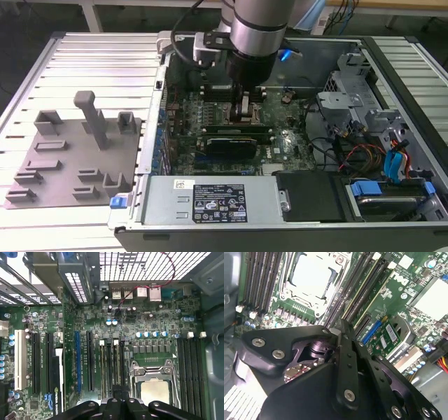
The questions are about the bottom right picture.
From the viewpoint, the spot at <363, 363> is farther than the spot at <254, 363> by approximately 3.9 cm.
The estimated depth of the silver processor near <311, 273> from the camera is 17.5 cm.
Of the spot at <253, 405> and the spot at <244, 316>, the one farther from the camera is the spot at <244, 316>.
The spot at <425, 374> appears at a camera distance of 23.9 cm.
The silver processor near <311, 273> lies at a distance from the spot at <253, 405> of about 19.1 cm.
The distance from the camera to the spot at <354, 311> is 20.3 cm.
Straight-line distance, the spot at <425, 374> to the spot at <371, 308>: 15.5 cm.
